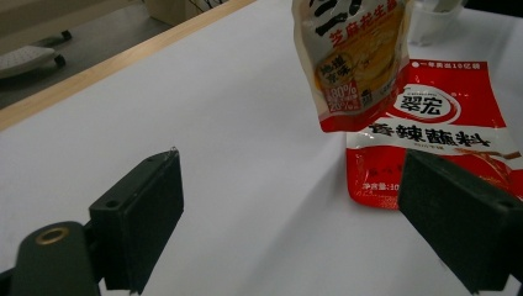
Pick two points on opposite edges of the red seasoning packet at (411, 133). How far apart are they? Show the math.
Physical span ≈ 16.0 cm
Opposite edges: (347, 139), (504, 125)
Apparent span = √((504 − 347)² + (139 − 125)²) = 158 px
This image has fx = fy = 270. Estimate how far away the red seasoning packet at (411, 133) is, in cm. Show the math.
Distance from the camera = focal length × physical span ÷ apparent span = 270 × 16.0 ÷ 158 = 27.3 cm
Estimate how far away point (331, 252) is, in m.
0.206
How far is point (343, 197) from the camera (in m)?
0.236
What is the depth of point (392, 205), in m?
0.216
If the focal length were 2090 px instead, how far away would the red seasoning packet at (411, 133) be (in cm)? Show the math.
Distance from the camera = focal length × physical span ÷ apparent span = 2090 × 16.0 ÷ 158 = 211.6 cm
